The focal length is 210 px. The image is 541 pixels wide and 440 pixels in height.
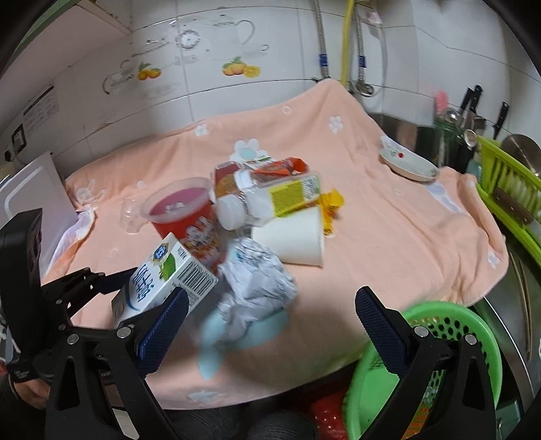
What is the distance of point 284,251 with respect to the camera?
24.2 centimetres

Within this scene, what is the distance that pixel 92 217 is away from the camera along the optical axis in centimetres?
40.4

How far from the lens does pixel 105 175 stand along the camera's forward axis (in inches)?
16.90

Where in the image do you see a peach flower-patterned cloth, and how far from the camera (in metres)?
[372, 237], 0.287 metres

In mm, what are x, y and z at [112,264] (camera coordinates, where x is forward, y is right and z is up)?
(292, -283, -60)

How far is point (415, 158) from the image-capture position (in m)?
0.478

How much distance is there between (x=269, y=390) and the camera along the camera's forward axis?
205 mm

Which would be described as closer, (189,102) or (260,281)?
(260,281)

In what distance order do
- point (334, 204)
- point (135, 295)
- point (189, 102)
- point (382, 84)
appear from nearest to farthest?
point (135, 295)
point (334, 204)
point (189, 102)
point (382, 84)

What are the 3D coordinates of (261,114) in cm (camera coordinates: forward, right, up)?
(49.4, -2.1, 30.9)

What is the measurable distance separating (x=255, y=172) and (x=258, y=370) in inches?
10.69

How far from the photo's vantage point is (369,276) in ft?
0.777

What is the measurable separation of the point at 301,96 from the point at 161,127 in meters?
0.385

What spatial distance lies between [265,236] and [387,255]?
0.565 ft

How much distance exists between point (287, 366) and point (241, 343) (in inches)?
2.09

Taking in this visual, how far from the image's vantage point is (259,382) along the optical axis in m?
0.174

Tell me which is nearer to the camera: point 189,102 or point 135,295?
point 135,295

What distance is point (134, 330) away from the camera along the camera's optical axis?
0.215 feet
